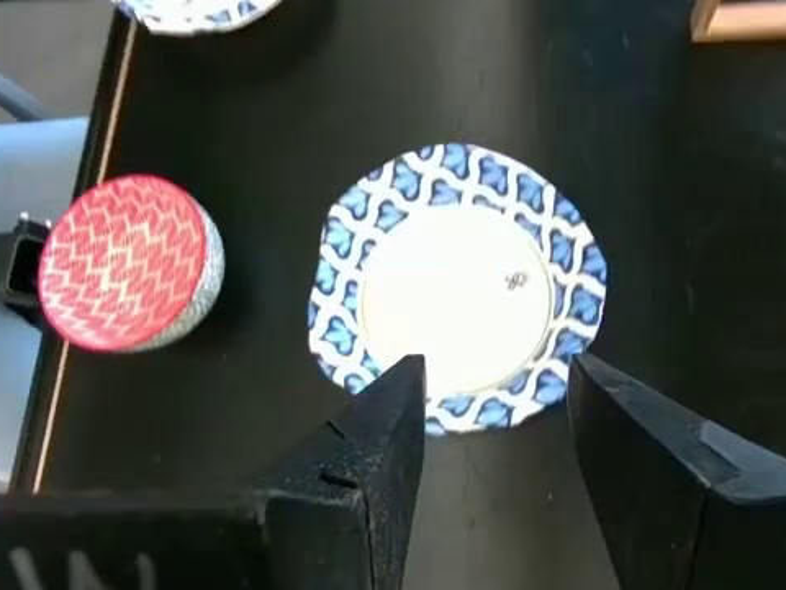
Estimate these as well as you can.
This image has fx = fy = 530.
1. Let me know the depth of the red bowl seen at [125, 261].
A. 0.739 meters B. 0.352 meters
B
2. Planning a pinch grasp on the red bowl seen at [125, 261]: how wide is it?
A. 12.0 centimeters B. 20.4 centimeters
A
